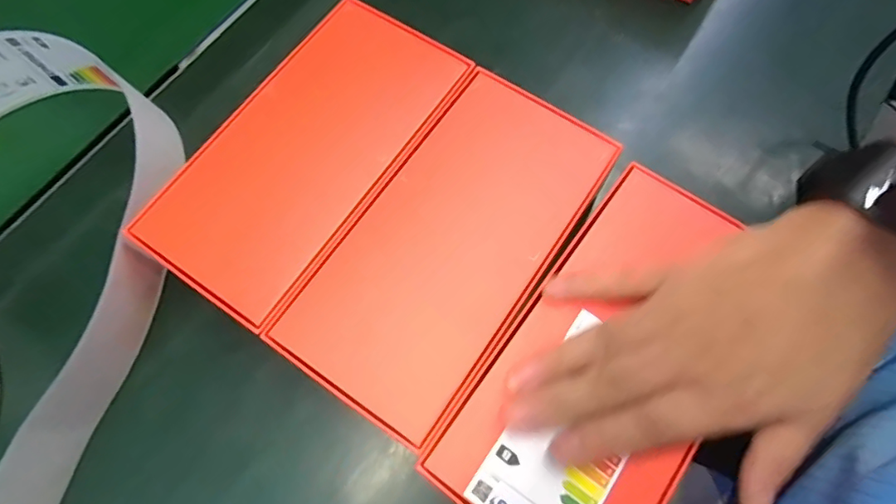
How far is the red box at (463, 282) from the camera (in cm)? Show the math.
Opposite edges: (547, 104), (341, 397)
Physical size ≈ 19.4 cm
Apparent size = √((547 − 341)² + (397 − 104)²) = 358 px
Focal length ≈ 530 px
Depth = focal length × physical size ÷ apparent size = 530 × 19.4 ÷ 358 = 28.7 cm
